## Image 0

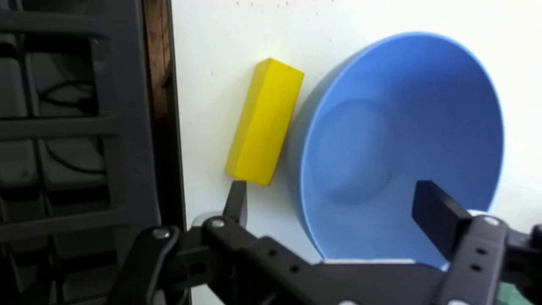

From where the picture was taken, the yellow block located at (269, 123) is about 20.5 centimetres away.
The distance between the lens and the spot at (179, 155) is 20.8 centimetres.
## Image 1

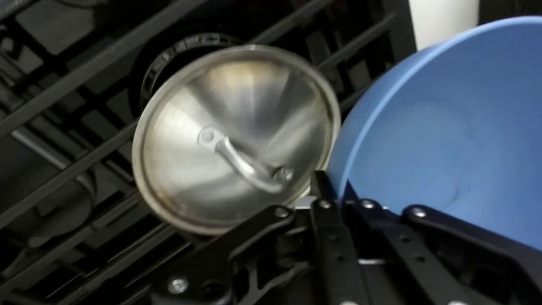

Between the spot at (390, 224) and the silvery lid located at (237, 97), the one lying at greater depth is the silvery lid located at (237, 97).
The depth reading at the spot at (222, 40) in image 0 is 20.6 centimetres.
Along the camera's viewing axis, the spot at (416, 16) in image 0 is 25.8 centimetres out.
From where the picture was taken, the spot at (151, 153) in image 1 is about 25.3 centimetres away.
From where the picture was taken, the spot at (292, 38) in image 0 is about 22.4 centimetres away.
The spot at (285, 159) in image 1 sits 28.9 centimetres from the camera.
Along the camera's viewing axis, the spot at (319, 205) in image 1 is 12.7 centimetres out.
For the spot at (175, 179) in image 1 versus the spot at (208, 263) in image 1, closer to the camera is the spot at (208, 263) in image 1.
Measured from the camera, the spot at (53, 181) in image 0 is 16.6 centimetres away.
